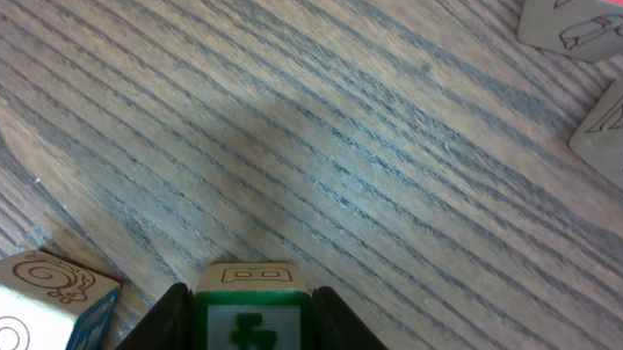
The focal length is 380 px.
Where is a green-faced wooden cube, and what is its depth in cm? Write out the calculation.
Location: (251, 296)
Edge pixels: (195, 320), (312, 320)
Span in pixels = 312 - 195 = 117 px
Physical span ≈ 2.6 cm
Depth = focal length × physical span / span in pixels = 380 × 2.6 / 117 = 8.4 cm
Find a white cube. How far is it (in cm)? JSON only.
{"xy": [29, 308], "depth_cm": 8.9}
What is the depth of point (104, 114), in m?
0.123
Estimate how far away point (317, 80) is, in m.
0.125
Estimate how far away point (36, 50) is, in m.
0.123
